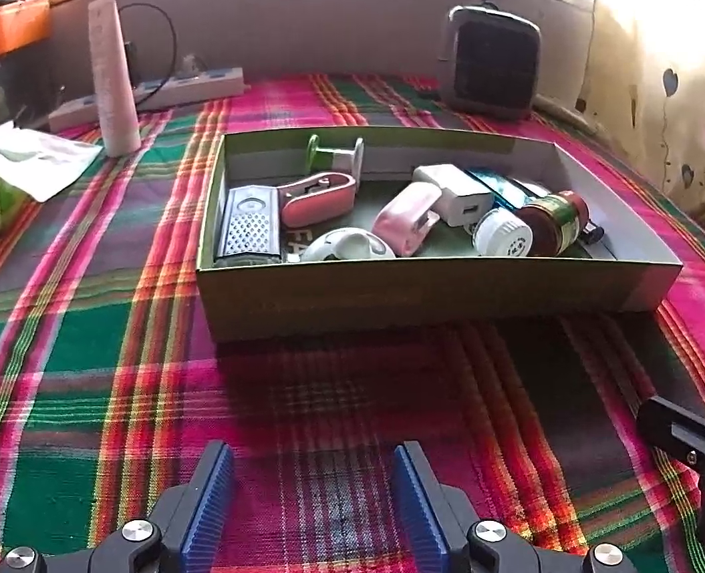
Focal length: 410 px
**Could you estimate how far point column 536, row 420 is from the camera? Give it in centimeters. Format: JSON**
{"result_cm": 13.7}

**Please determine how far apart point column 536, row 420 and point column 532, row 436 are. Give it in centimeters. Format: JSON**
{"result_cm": 0.8}

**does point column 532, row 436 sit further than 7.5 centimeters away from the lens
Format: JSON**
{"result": true}

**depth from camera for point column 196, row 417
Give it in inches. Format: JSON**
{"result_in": 5.0}

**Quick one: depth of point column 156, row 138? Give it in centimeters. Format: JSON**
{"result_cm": 33.2}

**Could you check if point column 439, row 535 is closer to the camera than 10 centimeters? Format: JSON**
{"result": true}

